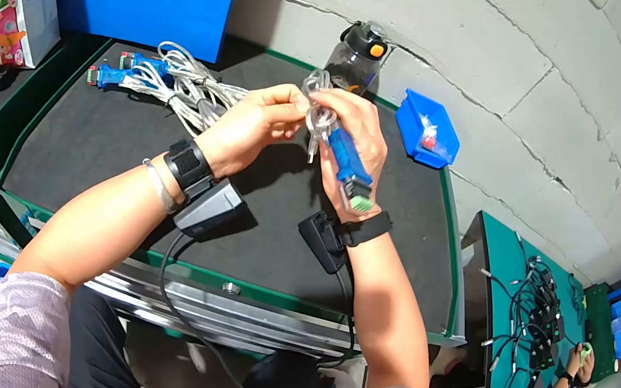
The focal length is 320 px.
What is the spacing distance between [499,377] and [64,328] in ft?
2.875

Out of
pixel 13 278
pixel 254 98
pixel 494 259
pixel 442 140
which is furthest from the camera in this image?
pixel 494 259

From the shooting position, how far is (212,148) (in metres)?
0.295

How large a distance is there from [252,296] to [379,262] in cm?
15.5

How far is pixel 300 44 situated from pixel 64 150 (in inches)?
18.33

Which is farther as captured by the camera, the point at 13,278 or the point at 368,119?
the point at 368,119

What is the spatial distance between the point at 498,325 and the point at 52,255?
907 mm

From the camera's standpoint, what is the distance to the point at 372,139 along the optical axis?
1.014ft

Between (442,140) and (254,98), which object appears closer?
(254,98)

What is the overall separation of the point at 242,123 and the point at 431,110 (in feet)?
1.609

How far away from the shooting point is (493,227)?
853 mm

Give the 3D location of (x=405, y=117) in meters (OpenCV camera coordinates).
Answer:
(0.197, -0.157, 0.619)

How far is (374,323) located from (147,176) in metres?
0.288

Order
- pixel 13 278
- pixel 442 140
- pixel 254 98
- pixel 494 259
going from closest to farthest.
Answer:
pixel 13 278
pixel 254 98
pixel 442 140
pixel 494 259

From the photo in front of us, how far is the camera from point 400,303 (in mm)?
337

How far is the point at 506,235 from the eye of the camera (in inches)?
34.55

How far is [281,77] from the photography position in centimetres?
57.1

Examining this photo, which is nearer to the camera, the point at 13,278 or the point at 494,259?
the point at 13,278

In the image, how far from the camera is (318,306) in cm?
37.0

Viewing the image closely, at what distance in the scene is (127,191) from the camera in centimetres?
26.1

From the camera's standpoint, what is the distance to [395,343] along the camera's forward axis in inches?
12.95

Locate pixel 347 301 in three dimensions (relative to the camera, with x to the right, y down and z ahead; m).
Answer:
(0.048, 0.131, 0.375)

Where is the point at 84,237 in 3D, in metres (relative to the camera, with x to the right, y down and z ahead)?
(-0.202, 0.036, 0.232)
